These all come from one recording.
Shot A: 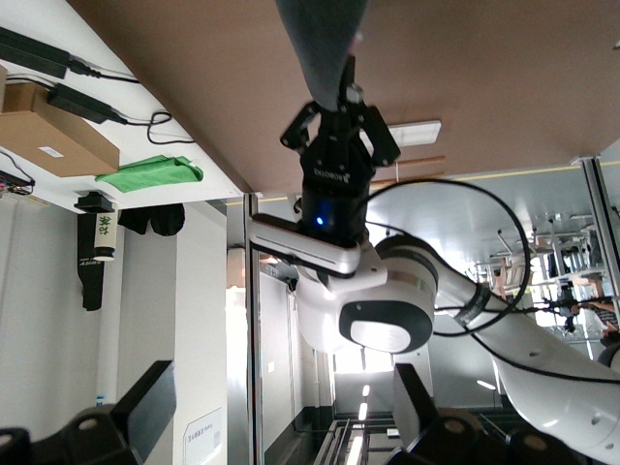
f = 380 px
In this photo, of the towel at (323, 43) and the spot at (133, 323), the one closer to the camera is the towel at (323, 43).
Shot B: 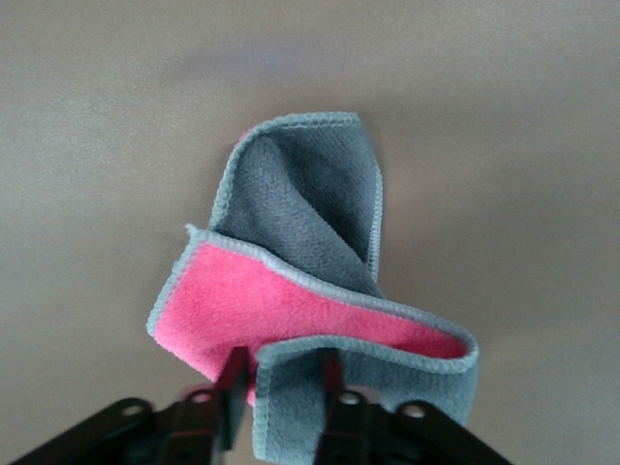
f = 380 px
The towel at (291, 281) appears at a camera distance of 0.148 metres.
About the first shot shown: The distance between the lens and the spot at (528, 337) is 0.518 metres.
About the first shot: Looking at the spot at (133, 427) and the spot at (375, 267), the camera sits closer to the spot at (133, 427).
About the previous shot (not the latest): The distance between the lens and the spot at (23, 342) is 2.154 metres.
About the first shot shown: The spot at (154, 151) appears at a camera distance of 1.039 metres.
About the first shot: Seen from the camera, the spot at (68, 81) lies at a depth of 0.738 metres.
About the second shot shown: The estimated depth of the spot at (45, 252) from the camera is 0.181 metres.
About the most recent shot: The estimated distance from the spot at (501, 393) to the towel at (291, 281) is 0.153 metres.
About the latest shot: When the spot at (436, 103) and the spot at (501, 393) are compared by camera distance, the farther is the spot at (501, 393).
